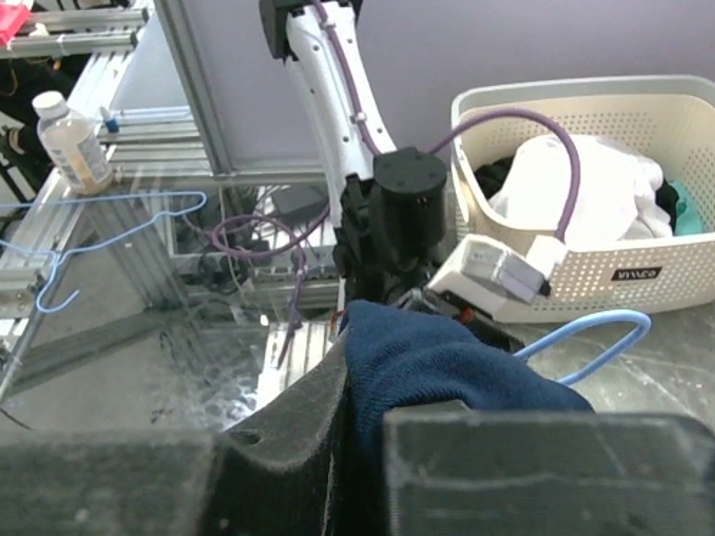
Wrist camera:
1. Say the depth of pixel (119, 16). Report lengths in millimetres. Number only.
1294
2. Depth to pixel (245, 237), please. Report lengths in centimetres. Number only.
90.1
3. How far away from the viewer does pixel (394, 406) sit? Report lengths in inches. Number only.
3.5
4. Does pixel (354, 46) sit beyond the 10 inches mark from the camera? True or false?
True
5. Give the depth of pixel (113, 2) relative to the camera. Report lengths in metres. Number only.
1.334
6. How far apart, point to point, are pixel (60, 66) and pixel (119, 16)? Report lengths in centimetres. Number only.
17.1
